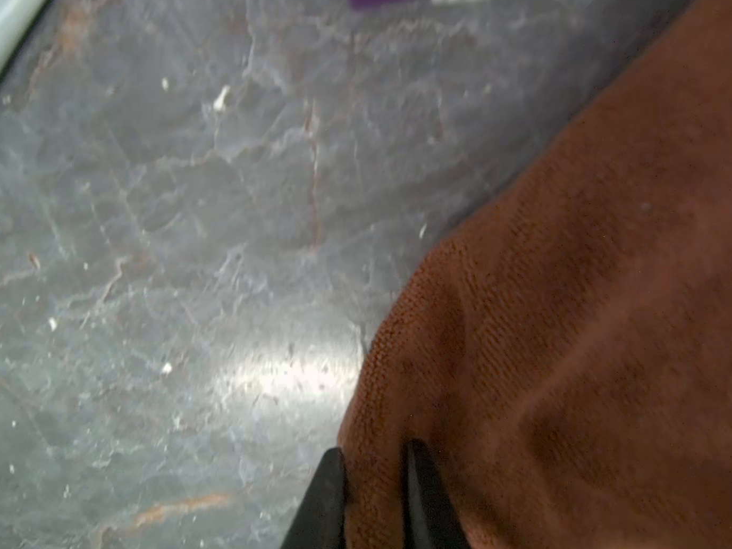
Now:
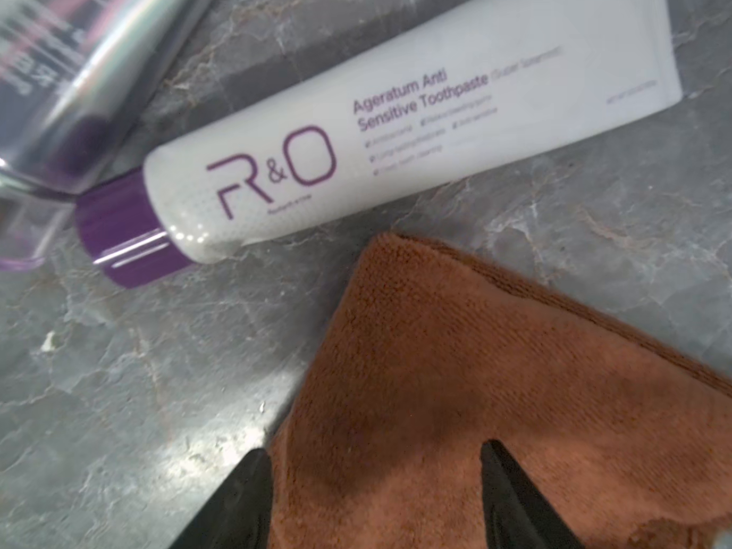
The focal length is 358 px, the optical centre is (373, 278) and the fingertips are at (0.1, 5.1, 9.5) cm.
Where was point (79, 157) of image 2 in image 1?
out of view
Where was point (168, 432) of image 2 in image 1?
[314, 233]
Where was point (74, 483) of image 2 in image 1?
[212, 264]
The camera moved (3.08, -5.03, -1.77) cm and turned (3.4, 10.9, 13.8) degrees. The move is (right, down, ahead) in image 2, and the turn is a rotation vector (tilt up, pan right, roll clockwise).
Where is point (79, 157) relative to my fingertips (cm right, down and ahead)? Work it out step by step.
In image 1: out of view, so can't triangulate
Estimated depth ≈ 9.4 cm
Right of the camera ≈ -7.7 cm
Down from the camera ≈ -3.0 cm
From the fingertips = (right, down, depth) − fingertips = (-7.7, -3.0, 9.4) − (0.1, 5.1, 9.5) = (-7.8, -8.1, -0.1) cm
Would the fingertips close on that exact spot? no
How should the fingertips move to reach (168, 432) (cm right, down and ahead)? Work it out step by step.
In image 1: (314, 233)
Lens distortion: small, but non-square pixels can throw off triangulation
Estimated depth ≈ 12.7 cm
Right of the camera ≈ -7.3 cm
Down from the camera ≈ 5.1 cm
From the fingertips = (right, down, depth) − fingertips = (-7.3, 5.1, 12.7) − (0.1, 5.1, 9.5) = (-7.4, 0.0, 3.2) cm
Would the fingertips close on that exact spot? no
